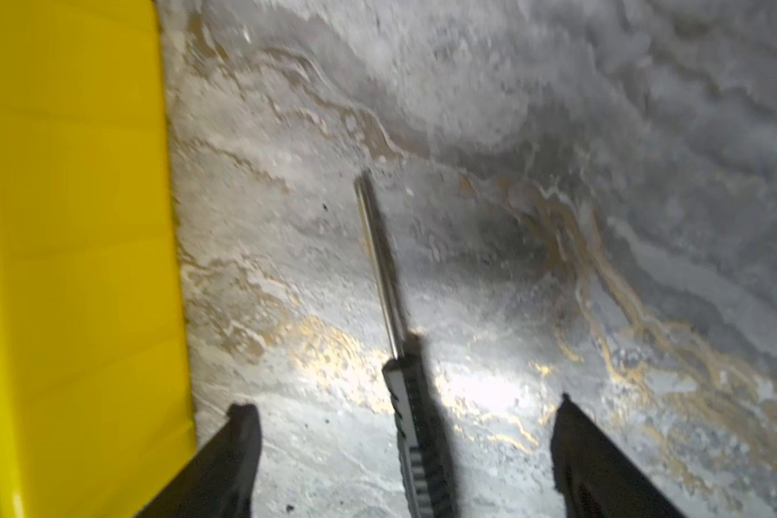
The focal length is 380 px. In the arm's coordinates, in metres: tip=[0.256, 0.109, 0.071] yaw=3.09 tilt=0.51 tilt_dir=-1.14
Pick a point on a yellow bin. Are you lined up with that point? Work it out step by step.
Yellow bin: at (40, 425)
Going straight down, the gripper lands at: (454, 344)
Gap right in the picture: about -0.131 m
Gap up in the picture: about -0.018 m
Picture right, in the arm's axes = (cos(yaw), sin(yaw)) = (cos(3.09), sin(3.09)) = (-0.999, 0.052)
Picture up, in the arm's axes = (-sin(yaw), cos(yaw)) = (-0.052, -0.999)
Move = gap right * picture right + gap up * picture up = -0.131 * (-0.999, 0.052) + (-0.018) * (-0.052, -0.999) = (0.132, 0.011) m
New position = tip + move = (0.256, 0.109) + (0.132, 0.011) = (0.388, 0.120) m
Length of the move = sqrt(0.132^2 + 0.011^2) = 0.132 m
Lined up (within 0.02 m)? 0.132 >= 0.02, so no
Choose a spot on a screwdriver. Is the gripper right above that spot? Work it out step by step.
Screwdriver: at (402, 370)
Going straight down, the gripper lands at: (454, 344)
Gap right in the picture: about -0.019 m
Gap up in the picture: about -0.008 m
Picture right, in the arm's axes = (cos(yaw), sin(yaw)) = (cos(3.09), sin(3.09)) = (-0.999, 0.052)
Picture up, in the arm's axes = (-sin(yaw), cos(yaw)) = (-0.052, -0.999)
Move = gap right * picture right + gap up * picture up = -0.019 * (-0.999, 0.052) + (-0.008) * (-0.052, -0.999) = (0.019, 0.007) m
New position = tip + move = (0.256, 0.109) + (0.019, 0.007) = (0.275, 0.116) m
Length of the move = sqrt(0.019^2 + 0.007^2) = 0.02025 m
Lined up (within 0.02 m)? 0.02025 >= 0.02, so no
